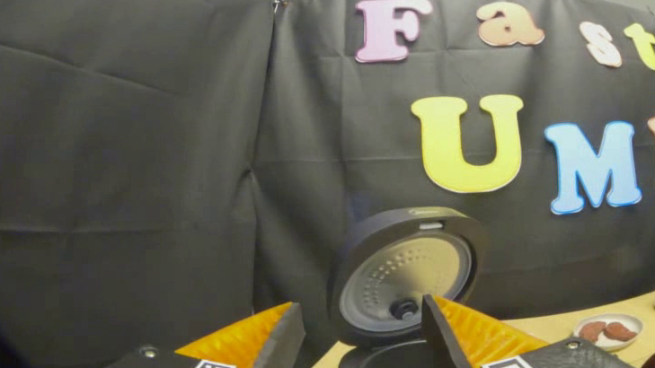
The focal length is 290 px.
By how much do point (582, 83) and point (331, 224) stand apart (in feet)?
3.399

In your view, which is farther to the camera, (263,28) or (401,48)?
(263,28)

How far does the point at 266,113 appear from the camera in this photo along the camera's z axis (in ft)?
3.275

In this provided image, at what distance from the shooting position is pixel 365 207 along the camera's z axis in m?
0.859

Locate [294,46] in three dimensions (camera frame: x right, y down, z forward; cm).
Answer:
(-14.8, -61.7, 101.8)

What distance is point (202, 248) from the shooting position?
0.758 m

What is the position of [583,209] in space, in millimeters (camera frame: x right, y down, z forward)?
(785, 118, 625)

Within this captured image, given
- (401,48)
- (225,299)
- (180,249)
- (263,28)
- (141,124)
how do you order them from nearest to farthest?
1. (141,124)
2. (180,249)
3. (225,299)
4. (401,48)
5. (263,28)

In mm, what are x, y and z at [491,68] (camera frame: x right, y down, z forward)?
(540, -429, 763)

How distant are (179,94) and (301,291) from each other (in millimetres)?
795

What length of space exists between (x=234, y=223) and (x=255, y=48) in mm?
752

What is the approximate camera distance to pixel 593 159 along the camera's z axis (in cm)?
61.4

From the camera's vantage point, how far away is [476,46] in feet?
2.585

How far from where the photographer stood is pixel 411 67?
0.859 metres

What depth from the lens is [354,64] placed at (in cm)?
92.8

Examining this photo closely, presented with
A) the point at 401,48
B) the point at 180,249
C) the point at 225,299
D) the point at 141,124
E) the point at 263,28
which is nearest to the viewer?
the point at 141,124

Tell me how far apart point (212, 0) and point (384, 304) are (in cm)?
113.6

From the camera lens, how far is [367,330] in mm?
388

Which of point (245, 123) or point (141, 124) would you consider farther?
point (245, 123)

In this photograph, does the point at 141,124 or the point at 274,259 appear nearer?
the point at 141,124

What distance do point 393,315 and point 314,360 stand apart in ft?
2.549

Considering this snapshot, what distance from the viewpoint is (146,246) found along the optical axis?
1.963 ft

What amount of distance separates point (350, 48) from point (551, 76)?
740 mm
